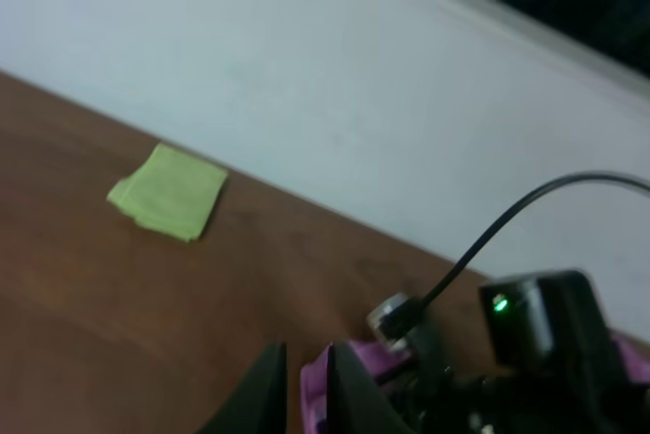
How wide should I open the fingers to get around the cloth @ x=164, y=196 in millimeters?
Roughly 120mm.
